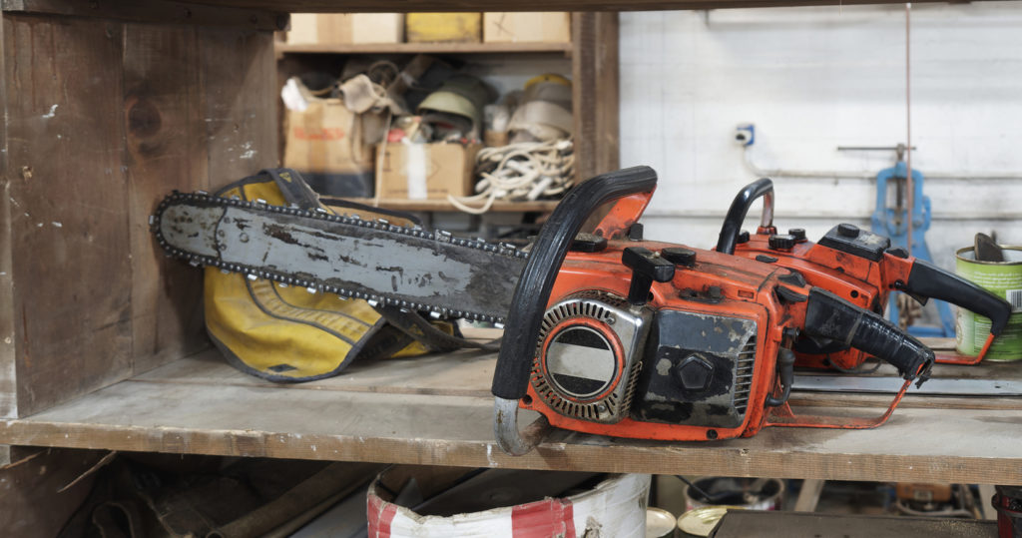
the tool on shelf @ (568, 307) depth:
1.44 m
the black handle grip @ (549, 269) camera distance:
1.37 m
range to the chainsaw engine housing @ (659, 347):
1.45 m
the saw chain depth from viewpoint:
1.79 m
depth reading for the blue metal stand:
3.25 m
depth reading for the spot at (498, 284):
1.72 m
camera depth of the spot at (120, 281):
1.75 m
